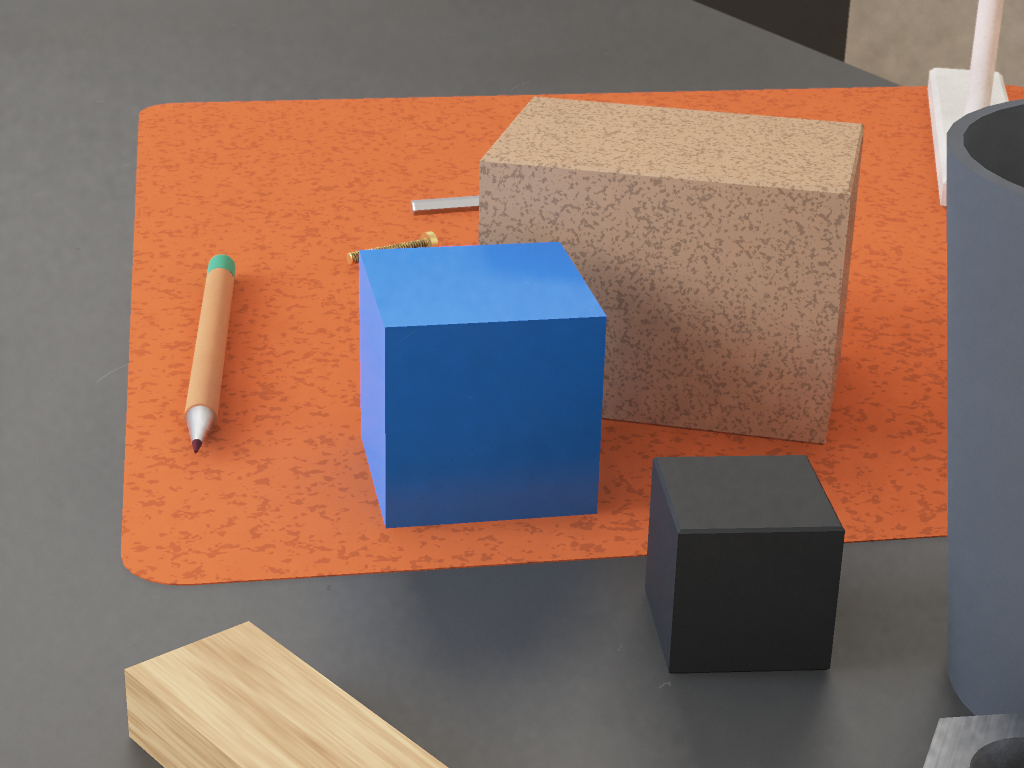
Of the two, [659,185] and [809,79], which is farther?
[809,79]

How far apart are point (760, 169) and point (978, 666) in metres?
0.151

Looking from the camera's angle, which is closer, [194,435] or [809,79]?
[194,435]

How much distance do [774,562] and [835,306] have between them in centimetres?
11.0

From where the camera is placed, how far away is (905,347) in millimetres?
534

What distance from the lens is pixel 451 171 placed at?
677mm

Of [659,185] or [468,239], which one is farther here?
[468,239]

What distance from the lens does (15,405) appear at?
1.591 feet

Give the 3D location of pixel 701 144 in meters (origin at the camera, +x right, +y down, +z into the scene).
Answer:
(0.049, -0.062, 0.478)

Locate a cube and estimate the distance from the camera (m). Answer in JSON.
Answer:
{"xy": [742, 564], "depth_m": 0.365}

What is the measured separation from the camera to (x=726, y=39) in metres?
0.877

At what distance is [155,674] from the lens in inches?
13.53

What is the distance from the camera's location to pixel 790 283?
1.502 feet

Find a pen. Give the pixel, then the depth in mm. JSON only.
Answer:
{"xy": [210, 350], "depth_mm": 500}

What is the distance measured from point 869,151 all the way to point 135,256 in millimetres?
289

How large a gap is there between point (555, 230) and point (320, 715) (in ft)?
0.563

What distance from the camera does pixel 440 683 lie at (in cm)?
37.0

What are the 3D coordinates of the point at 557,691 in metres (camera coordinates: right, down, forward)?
(0.009, 0.061, 0.368)

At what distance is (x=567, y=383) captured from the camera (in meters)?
0.421
